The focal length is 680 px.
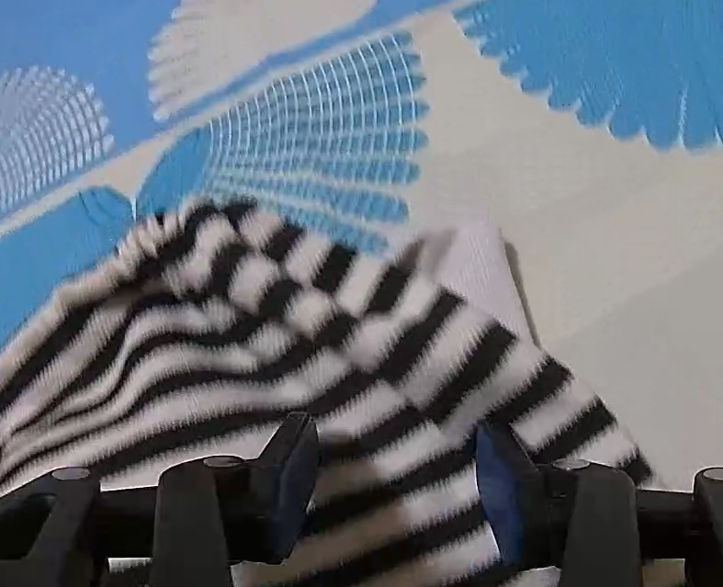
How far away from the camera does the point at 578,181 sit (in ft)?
0.744

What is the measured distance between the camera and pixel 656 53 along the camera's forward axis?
246 mm

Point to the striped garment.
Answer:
(257, 352)

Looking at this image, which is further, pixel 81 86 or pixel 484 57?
pixel 81 86

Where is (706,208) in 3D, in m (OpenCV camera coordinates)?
(0.115, -0.028, 0.207)

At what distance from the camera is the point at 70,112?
34.4cm

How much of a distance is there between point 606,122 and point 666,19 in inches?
2.69

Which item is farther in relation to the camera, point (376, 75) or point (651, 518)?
point (376, 75)

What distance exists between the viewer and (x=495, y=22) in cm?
28.0

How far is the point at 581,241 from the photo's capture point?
0.705ft

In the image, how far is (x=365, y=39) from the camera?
298 mm

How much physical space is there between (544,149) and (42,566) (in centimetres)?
21.6

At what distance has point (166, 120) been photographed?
31.1cm

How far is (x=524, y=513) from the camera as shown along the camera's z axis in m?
0.091

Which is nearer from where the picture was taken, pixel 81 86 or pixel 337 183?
pixel 337 183

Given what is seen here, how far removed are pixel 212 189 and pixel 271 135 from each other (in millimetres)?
34

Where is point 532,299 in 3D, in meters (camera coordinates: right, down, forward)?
(0.053, 0.002, 0.210)

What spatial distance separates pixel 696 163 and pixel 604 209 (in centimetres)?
4.0
